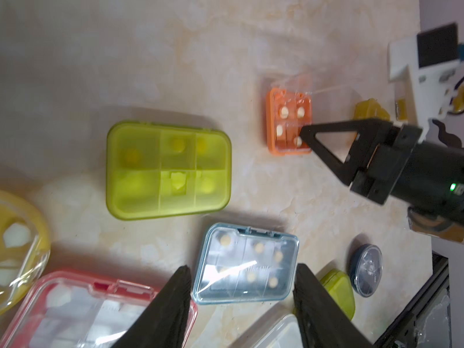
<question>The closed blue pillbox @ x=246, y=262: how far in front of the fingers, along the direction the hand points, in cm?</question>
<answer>7.2 cm</answer>
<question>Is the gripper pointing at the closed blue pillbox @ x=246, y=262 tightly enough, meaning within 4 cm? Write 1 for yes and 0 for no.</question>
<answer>0</answer>
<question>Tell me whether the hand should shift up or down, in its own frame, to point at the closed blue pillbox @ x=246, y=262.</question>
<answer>down</answer>
